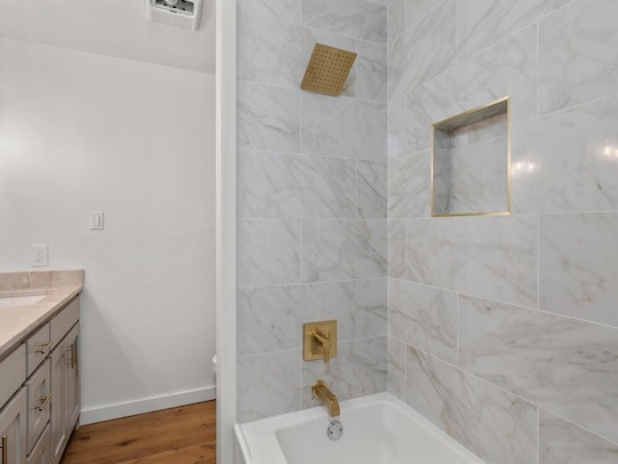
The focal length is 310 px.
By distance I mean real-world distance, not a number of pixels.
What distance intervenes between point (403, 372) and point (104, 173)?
2.19 metres

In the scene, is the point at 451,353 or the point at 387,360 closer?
the point at 451,353

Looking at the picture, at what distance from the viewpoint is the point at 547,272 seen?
0.88 metres

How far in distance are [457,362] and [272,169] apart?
3.26 ft

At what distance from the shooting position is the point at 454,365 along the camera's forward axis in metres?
1.15

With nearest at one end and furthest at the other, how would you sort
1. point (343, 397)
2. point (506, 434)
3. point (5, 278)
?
1. point (506, 434)
2. point (343, 397)
3. point (5, 278)

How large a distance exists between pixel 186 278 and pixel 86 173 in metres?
0.98

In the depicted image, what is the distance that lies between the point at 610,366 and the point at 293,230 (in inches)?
38.4

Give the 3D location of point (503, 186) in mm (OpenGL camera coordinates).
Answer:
(630, 147, -1056)

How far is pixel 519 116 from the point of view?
955 millimetres

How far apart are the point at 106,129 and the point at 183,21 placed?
0.90 m

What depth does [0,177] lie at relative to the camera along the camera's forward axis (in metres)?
1.82

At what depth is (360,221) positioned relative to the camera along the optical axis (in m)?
1.42

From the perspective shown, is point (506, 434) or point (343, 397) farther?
point (343, 397)

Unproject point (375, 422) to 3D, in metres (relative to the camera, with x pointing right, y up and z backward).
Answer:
(0.28, -0.82, -1.36)

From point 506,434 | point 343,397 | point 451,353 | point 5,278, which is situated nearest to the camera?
point 506,434

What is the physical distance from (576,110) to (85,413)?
2.87m

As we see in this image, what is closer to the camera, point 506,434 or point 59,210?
point 506,434

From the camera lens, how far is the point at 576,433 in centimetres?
81

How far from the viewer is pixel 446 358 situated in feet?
3.89

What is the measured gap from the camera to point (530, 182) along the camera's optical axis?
92cm

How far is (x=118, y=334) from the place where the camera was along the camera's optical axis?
6.84ft

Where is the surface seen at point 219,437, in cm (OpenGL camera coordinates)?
(-35, -80, -119)
